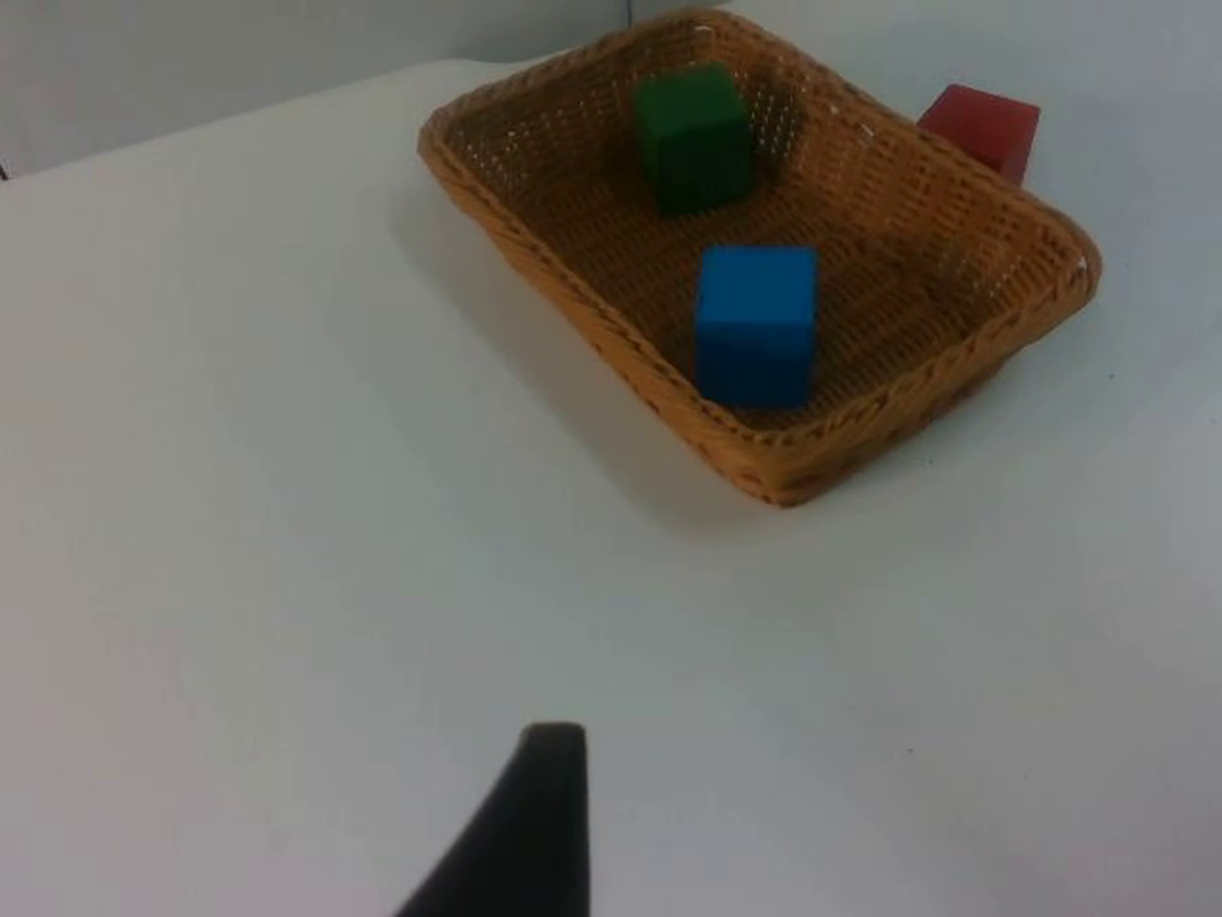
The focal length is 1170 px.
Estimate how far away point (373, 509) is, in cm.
51.1
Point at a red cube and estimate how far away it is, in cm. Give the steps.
Position in the image: (990, 125)
Edges: (941, 94), (1030, 147)
Apparent span = sqrt((1030 - 941)**2 + (147 - 94)**2) = 104 px
Real span ~ 5.2 cm
Depth = focal length * real span / apparent span = 1170 * 5.2 / 104 = 58.5 cm
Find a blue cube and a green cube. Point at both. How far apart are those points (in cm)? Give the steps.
Blue cube: pixel (757, 306), depth ~ 48.5 cm
Green cube: pixel (694, 132), depth ~ 57.2 cm
Gap across the image ~ 10.0 cm
Depth gap = 57.2 - 48.5 = 8.7 cm
Straight-line distance = sqrt(gap across the image**2 + depth gap**2) = sqrt(10.0**2 + 8.7**2) = 13.3 cm
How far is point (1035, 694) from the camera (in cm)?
43.5
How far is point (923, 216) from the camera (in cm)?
55.2
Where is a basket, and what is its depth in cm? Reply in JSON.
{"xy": [948, 268], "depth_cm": 54.9}
